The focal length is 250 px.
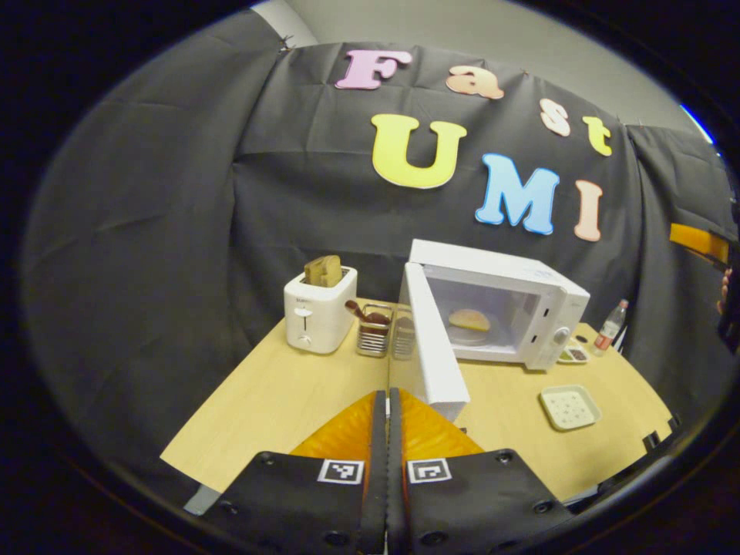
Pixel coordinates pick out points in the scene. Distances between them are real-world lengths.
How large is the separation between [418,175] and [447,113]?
332 millimetres

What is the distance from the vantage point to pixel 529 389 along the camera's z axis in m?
0.45

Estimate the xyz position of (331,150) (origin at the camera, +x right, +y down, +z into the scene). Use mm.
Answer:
(-143, -501, 747)

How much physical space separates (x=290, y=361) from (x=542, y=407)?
0.60 meters

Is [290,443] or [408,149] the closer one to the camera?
[290,443]

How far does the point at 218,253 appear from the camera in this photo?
2.408ft

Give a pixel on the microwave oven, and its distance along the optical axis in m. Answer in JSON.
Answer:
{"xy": [502, 308], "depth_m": 0.666}

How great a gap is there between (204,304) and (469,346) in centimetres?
83.6

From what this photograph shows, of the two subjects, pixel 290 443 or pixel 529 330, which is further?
pixel 529 330

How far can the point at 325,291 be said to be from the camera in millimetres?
523

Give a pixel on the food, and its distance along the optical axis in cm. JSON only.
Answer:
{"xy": [469, 320], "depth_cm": 62.3}

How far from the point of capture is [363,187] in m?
0.79

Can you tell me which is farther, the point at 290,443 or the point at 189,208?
the point at 189,208

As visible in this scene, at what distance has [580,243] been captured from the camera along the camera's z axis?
0.78m

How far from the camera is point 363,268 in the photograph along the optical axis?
2.834 ft

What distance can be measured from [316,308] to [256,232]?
49.4 centimetres

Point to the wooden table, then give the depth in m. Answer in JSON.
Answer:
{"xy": [264, 408], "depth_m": 0.367}

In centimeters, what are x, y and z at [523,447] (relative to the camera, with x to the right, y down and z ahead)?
(28.0, 36.5, 28.5)

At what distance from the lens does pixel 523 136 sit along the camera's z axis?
681 millimetres

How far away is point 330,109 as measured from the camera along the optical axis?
0.70 metres
